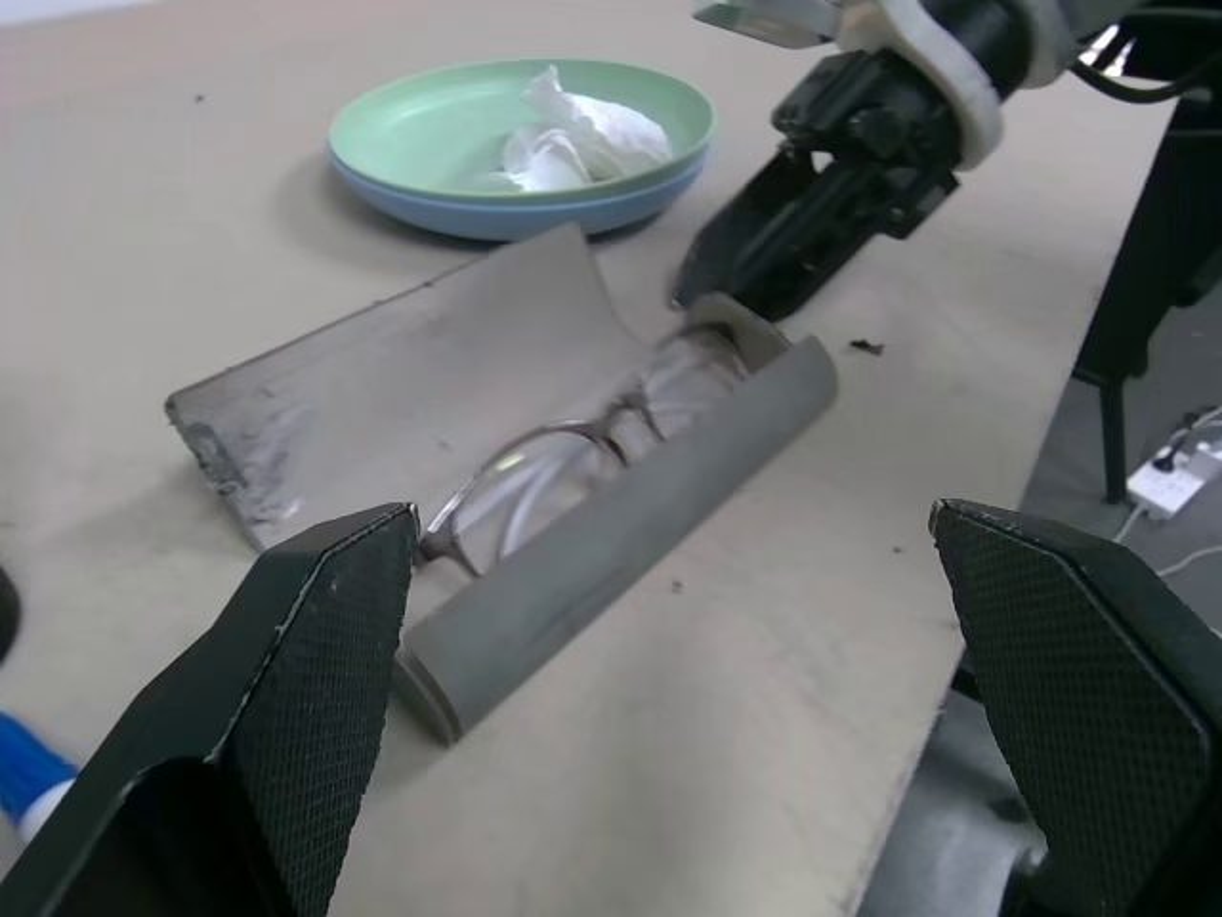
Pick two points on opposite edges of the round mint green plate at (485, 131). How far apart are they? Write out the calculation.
Physical span ≈ 17.6 cm
Endpoints: (331, 131), (711, 131)
Span in pixels = 711 - 331 = 380 px
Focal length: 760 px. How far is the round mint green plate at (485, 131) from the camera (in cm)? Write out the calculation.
Distance from the camera = focal length * physical span / span in pixels = 760 * 17.6 / 380 = 35.2 cm
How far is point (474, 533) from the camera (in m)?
0.200
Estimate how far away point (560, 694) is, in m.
0.174
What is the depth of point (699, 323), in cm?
26.2
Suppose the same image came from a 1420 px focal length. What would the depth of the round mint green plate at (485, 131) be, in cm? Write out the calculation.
Distance from the camera = focal length * physical span / span in pixels = 1420 * 17.6 / 380 = 65.8 cm
